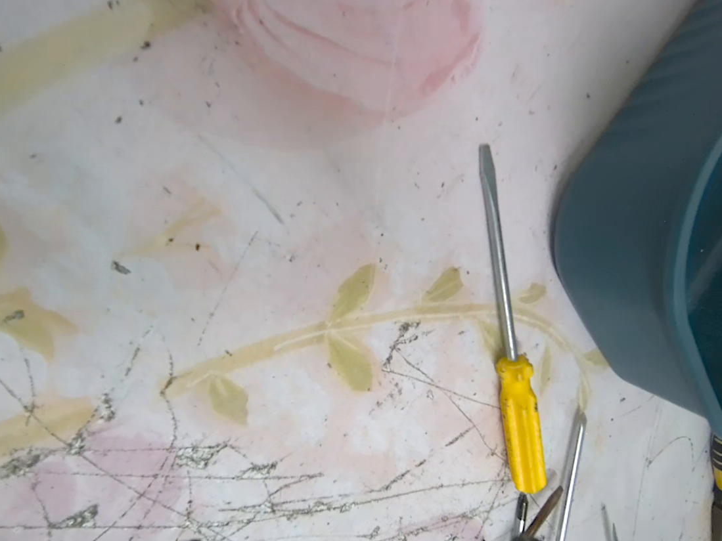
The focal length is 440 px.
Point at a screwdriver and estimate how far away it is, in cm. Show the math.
Location: (519, 409)
Opposite edges: (485, 143), (530, 493)
Size in pixels = sqrt((530 - 485)**2 + (493 - 143)**2) = 353 px
Actual size ~ 16.0 cm
Distance = focal length * actual size / size in pixels = 440 * 16.0 / 353 = 19.9 cm
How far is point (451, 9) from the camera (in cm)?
16.7
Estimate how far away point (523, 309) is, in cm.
22.1
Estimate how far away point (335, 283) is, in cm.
16.8
